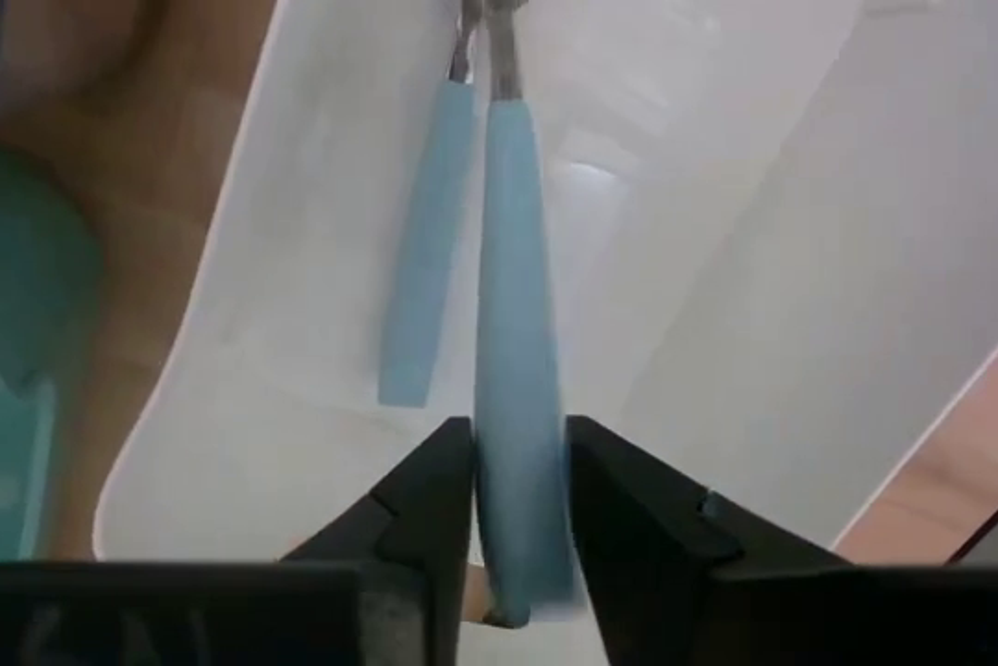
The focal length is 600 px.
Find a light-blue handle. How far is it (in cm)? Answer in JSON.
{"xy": [411, 333], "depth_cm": 17.4}
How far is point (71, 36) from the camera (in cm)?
10.2
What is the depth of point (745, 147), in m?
0.17
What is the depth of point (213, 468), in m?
0.19
